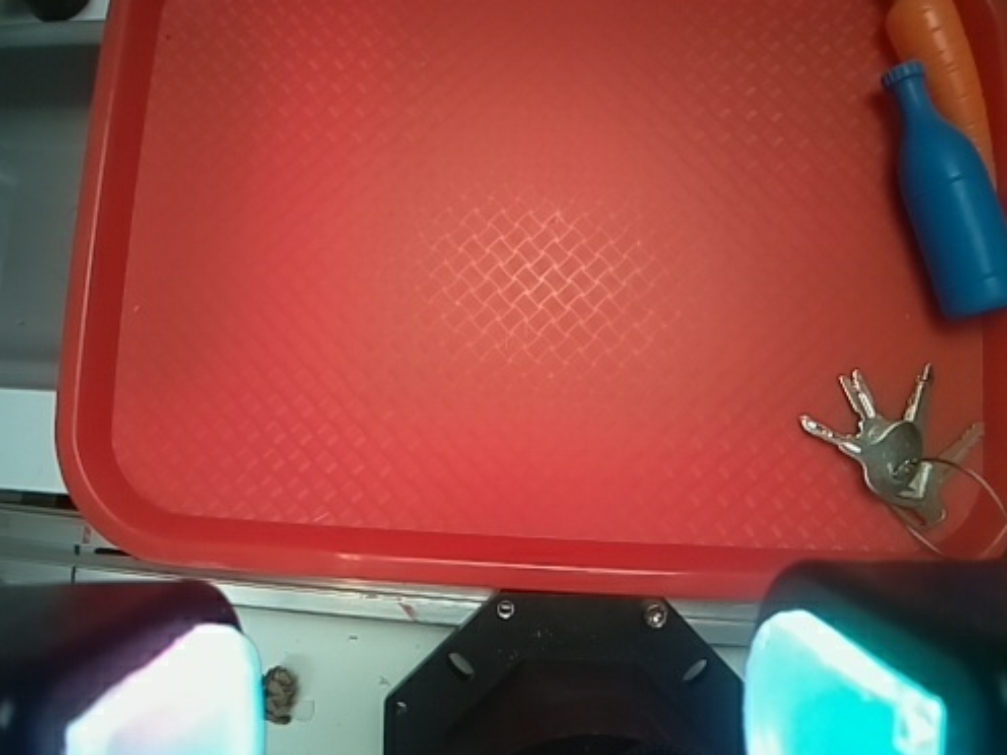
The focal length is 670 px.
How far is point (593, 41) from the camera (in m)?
0.301
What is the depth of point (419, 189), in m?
0.298
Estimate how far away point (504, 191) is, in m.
0.297
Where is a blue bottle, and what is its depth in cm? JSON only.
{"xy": [949, 195], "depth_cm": 25.7}
